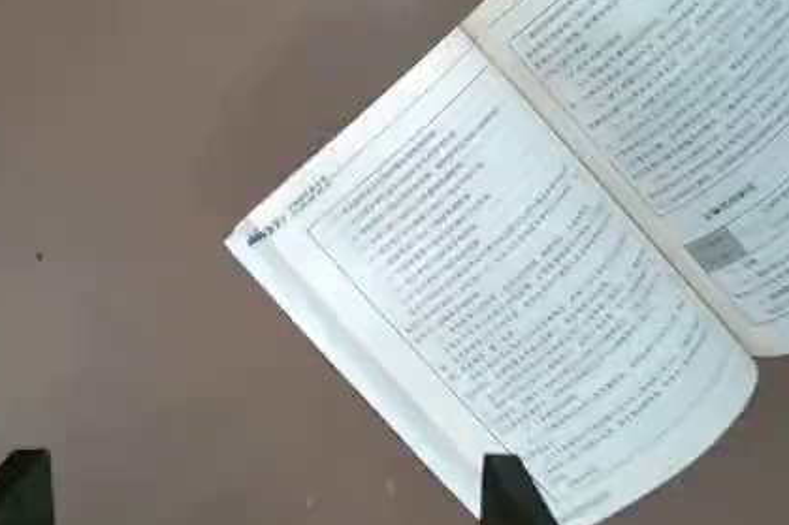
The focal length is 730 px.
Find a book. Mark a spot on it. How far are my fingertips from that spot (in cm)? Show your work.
Where the fingertips would meet: at (271, 463), depth ≈ 15.6 cm
Book: at (631, 189), depth ≈ 36.8 cm
Forward = object depth − fingertip depth = 36.8 − 15.6 = 21.2 cm
Right of the fingertips ≈ 17.1 cm
Down from the fingertips ≈ -7.0 cm
Straight-line distance = √(forward² + right² + down²) = √(21.2² + 17.1² + (-7.0)²) = 28.1 cm
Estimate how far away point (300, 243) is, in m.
0.36
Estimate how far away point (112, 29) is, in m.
0.37
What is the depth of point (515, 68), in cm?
36.5
